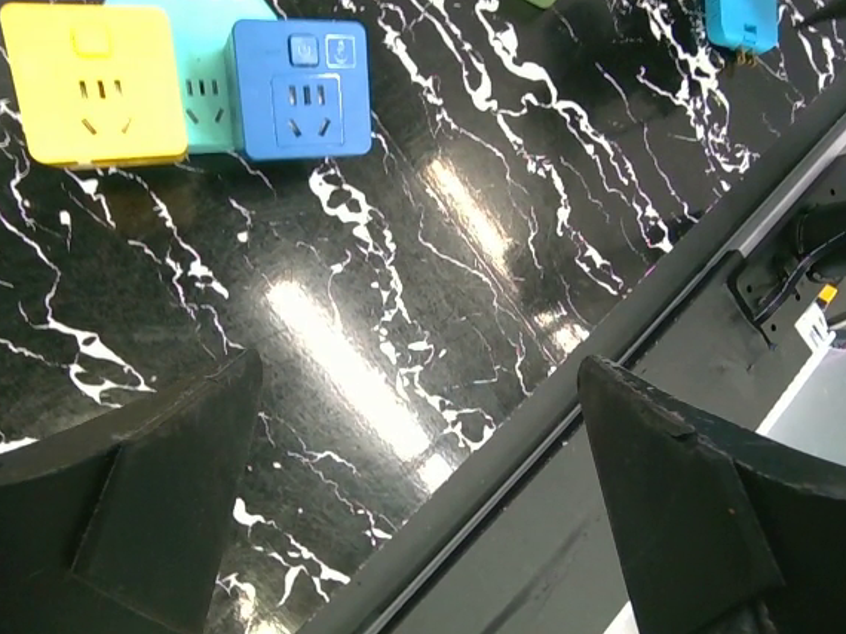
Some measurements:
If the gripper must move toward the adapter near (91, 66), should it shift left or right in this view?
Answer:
Left
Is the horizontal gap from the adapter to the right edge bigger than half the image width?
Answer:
Yes
